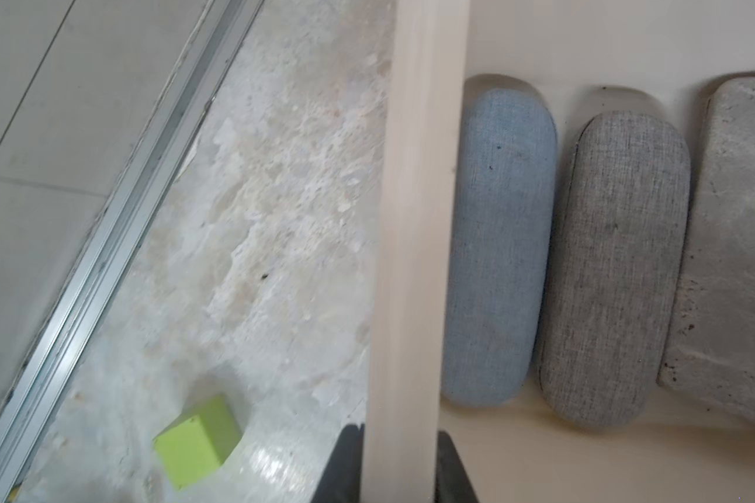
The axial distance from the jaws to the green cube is 7.7 centimeters.
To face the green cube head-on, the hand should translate 10.4 centimeters left and 11.3 centimeters down.
